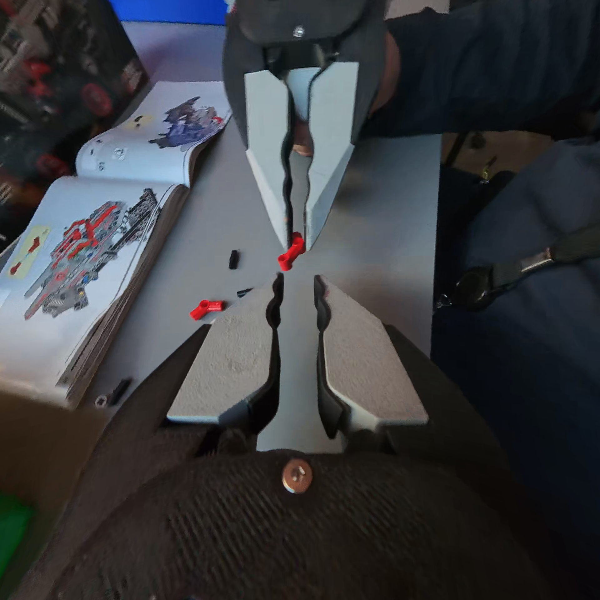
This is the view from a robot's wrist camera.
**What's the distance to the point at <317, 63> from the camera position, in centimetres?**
Estimated at 15 centimetres.

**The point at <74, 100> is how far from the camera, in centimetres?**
Around 26 centimetres.

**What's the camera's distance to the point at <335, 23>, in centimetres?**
Roughly 13 centimetres.

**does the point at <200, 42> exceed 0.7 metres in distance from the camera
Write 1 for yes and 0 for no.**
0

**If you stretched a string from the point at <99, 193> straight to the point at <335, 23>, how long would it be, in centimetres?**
My estimate is 23 centimetres.

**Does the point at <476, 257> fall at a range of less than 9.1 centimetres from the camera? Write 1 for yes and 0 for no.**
0

